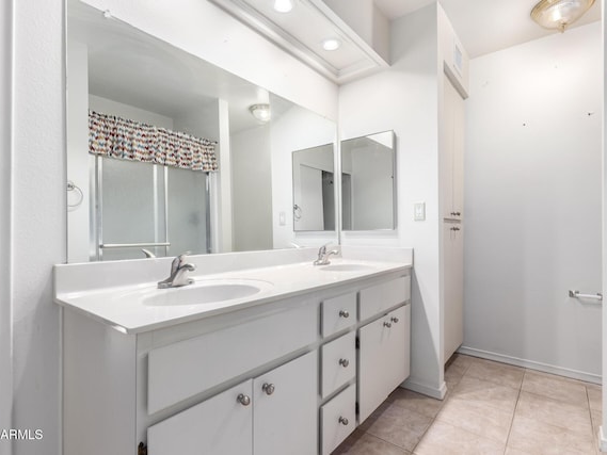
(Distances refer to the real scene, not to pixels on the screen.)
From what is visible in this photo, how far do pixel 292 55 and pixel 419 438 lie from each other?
2.19m

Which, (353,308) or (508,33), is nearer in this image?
(353,308)

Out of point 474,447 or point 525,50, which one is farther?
point 525,50

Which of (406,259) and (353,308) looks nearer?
(353,308)

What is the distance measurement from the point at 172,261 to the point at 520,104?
8.51 feet

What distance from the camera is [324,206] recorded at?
2236mm

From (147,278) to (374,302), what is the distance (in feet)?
3.36

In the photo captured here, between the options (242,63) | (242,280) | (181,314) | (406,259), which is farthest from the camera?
(406,259)

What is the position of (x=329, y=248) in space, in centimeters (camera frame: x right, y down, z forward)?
(18, 15, 218)

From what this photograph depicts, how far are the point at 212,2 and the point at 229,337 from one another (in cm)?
147

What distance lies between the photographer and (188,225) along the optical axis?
1390mm

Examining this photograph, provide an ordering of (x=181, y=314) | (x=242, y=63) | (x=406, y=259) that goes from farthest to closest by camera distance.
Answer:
1. (x=406, y=259)
2. (x=242, y=63)
3. (x=181, y=314)

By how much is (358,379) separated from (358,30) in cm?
184

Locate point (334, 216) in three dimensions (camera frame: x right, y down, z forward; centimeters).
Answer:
(23, -8, 229)

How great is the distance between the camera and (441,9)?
193cm

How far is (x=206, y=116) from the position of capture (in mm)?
1489

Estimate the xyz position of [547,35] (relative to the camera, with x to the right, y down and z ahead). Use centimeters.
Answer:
(173, -136, 219)

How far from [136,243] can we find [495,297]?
2491mm

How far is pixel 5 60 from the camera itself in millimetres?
930

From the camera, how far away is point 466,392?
1.92 m

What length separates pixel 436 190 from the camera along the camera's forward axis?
1.86m

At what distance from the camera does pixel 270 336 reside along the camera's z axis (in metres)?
1.00

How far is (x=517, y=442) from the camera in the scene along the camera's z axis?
4.77 ft
